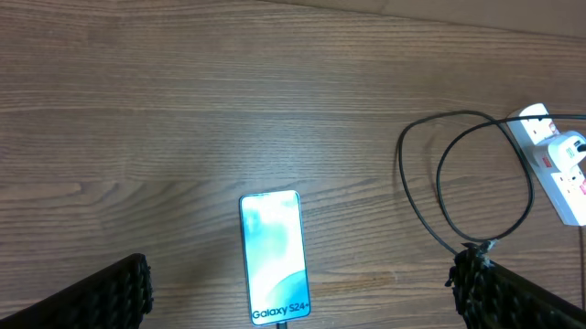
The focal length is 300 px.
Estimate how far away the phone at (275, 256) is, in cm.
37.1
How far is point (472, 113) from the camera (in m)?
0.473
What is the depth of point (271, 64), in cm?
40.8
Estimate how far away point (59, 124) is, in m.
0.341
